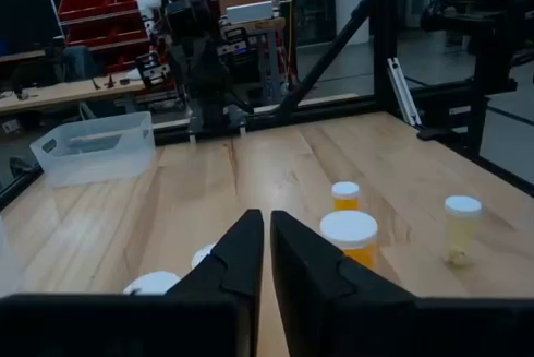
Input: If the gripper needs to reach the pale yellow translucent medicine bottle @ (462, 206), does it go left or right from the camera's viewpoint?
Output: Right.
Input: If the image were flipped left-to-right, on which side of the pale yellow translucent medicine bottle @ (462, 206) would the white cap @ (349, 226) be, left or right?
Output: Right.
